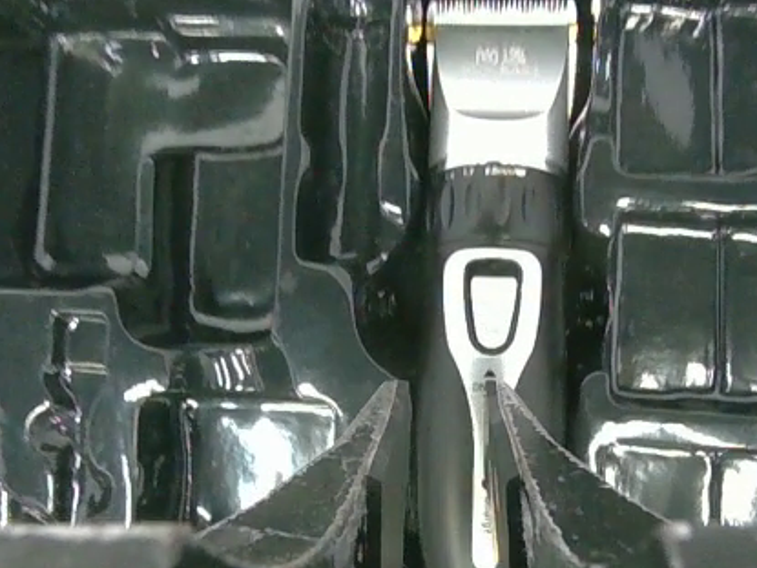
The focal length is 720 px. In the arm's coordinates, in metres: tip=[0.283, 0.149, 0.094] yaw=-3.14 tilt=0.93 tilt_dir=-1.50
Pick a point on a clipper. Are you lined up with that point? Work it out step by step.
Clipper: pixel (502, 53)
Spot straight below the gripper: (461, 391)
Gap right in the image ~ 0.011 m
Gap up in the image ~ 0.090 m
Image right, in the arm's axes = (cos(yaw), sin(yaw)) = (cos(-3.14), sin(-3.14)) = (-1.000, -0.002)
Image up, in the arm's axes = (-sin(yaw), cos(yaw)) = (0.002, -1.000)
Move = gap right * image right + gap up * image up = 0.011 * (-1.000, -0.002) + 0.090 * (0.002, -1.000) = (-0.011, -0.090) m
New position = tip + move = (0.283, 0.149) + (-0.011, -0.090) = (0.272, 0.059) m
Length of the move = sqrt((-0.011)**2 + (-0.090)**2) = 0.091 m
Lined up (within 0.02 m)? 0.091 >= 0.02, so no
